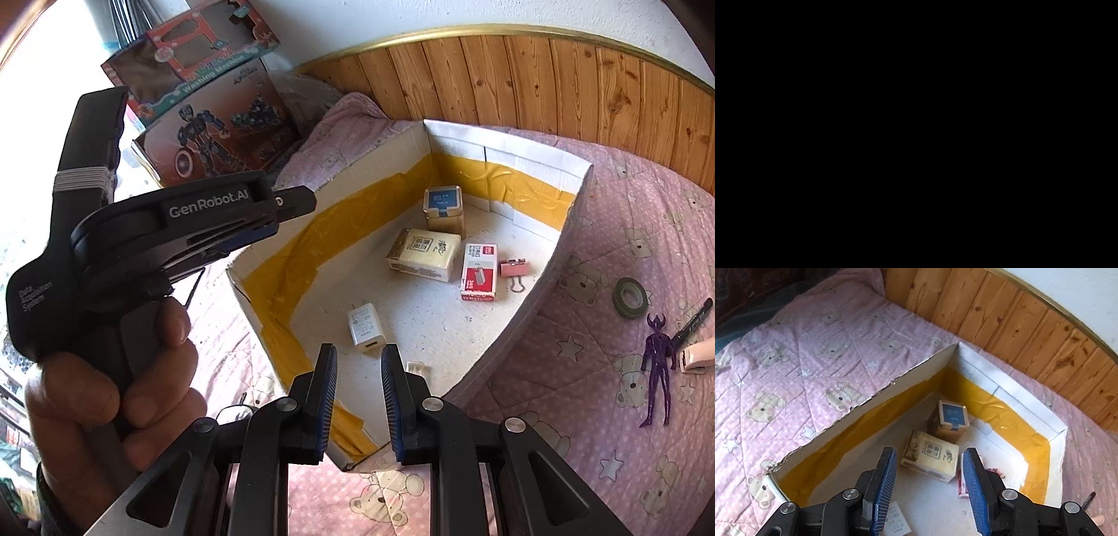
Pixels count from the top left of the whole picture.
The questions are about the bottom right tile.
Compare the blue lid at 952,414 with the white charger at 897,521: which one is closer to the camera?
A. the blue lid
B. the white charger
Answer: B.
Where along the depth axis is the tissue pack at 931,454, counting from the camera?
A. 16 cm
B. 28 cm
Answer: B.
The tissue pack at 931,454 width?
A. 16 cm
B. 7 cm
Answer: B.
